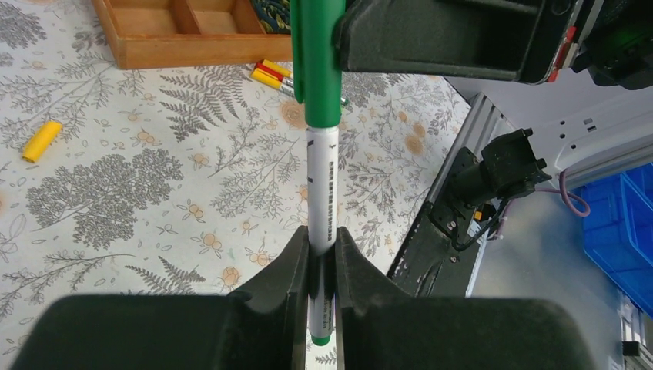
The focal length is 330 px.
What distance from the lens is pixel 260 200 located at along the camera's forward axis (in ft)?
1.287

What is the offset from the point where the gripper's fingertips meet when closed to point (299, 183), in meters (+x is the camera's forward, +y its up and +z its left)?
(0.280, 0.026, 0.034)

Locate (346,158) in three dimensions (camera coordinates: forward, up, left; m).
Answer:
(0.483, 0.042, -0.028)

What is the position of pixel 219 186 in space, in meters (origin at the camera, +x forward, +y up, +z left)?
(0.374, 0.002, 0.123)

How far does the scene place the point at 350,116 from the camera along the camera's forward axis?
0.522 meters

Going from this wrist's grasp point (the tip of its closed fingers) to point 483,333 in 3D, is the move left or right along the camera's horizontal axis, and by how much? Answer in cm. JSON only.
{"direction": "right", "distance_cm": 1.8}

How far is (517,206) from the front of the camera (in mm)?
652

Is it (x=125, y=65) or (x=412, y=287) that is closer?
(x=125, y=65)

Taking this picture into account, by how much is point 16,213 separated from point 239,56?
0.965 ft

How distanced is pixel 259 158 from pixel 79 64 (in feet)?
0.698

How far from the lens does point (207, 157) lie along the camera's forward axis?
38.0cm

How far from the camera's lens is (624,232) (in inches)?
25.50

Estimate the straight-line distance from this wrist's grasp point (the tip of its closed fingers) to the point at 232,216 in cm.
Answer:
24.2

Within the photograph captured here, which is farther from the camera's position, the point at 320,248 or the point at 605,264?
the point at 605,264

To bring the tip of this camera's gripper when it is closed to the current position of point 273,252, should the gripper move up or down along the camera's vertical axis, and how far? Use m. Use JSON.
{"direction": "down", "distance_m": 0.054}

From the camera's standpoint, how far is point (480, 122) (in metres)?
0.709

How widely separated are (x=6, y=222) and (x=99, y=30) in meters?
0.232

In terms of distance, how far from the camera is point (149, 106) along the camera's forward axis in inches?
14.56

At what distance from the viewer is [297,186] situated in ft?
1.393

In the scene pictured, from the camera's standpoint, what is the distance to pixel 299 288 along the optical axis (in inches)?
3.08

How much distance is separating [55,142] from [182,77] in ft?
0.503

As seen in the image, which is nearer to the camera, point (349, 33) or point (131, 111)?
point (349, 33)

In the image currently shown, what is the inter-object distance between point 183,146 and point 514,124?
0.731m

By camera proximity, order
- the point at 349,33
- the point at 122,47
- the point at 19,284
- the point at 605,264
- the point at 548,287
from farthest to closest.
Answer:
the point at 605,264, the point at 548,287, the point at 122,47, the point at 19,284, the point at 349,33

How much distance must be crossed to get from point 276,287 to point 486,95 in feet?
2.687

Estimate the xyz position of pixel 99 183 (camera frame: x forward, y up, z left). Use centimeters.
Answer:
(31.6, 0.4, 22.0)

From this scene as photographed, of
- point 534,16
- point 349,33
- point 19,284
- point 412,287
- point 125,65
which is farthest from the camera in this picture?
point 412,287
